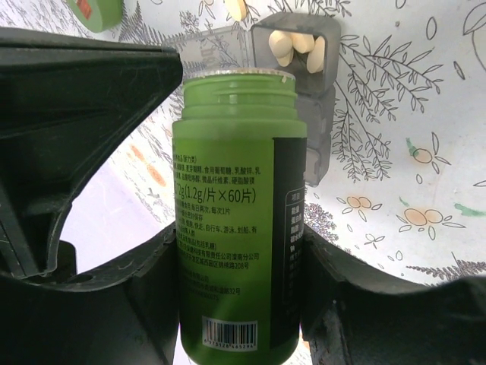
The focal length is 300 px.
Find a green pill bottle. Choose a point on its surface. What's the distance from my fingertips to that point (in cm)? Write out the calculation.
Where the fingertips would meet: pixel (240, 223), depth ≈ 14.9 cm
Green pill bottle: pixel (240, 134), depth ≈ 8.7 cm
Ahead = object depth − fingertip depth = 8.7 − 14.9 = -6.2 cm
Right of the fingertips ≈ 0.1 cm
Down from the fingertips ≈ -3.4 cm
Distance = √(ahead² + right² + down²) = √((-6.2)² + 0.1² + (-3.4)²) = 7.1 cm
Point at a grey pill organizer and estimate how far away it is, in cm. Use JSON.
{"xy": [228, 47], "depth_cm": 17.7}
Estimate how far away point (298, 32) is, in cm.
12.3
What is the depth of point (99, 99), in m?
0.12
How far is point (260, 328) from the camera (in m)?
0.10
